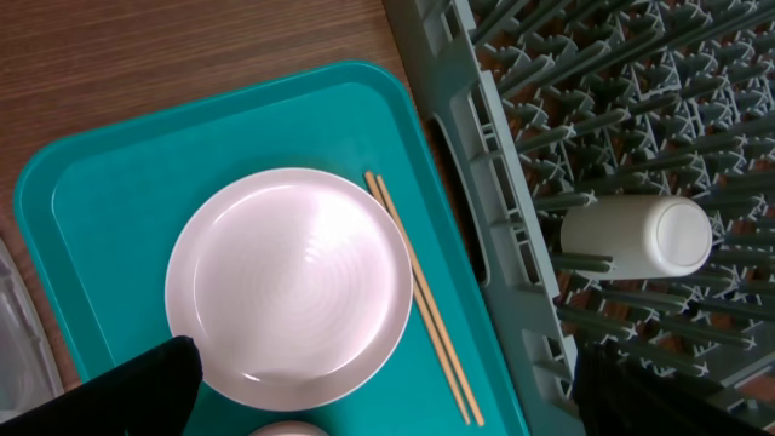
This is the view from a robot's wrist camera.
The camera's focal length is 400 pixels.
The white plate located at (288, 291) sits 9.4 inches from the gripper's fingertips.
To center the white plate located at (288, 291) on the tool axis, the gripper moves 3.2 inches to the left and 4.7 inches down.
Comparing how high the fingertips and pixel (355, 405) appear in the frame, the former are higher.
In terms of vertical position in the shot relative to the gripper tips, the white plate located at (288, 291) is further up.
